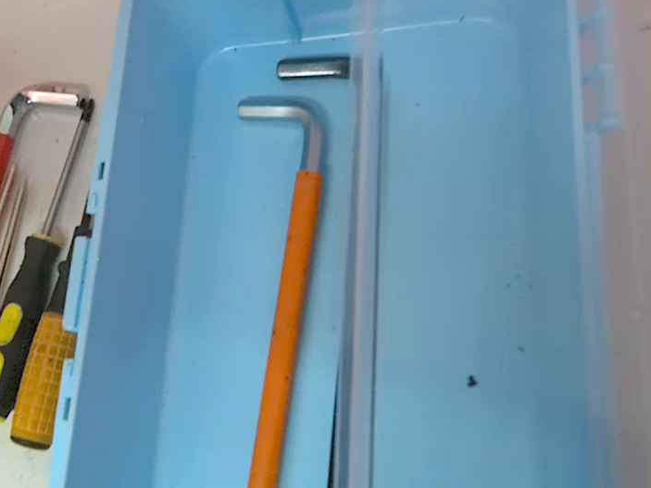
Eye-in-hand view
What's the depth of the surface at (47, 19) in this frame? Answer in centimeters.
33.0
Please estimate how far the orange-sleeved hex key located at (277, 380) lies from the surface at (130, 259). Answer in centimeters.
7.3
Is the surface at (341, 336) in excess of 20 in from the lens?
No.
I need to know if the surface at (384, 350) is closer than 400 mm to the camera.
Yes.
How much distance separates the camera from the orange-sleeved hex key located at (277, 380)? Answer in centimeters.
25.3
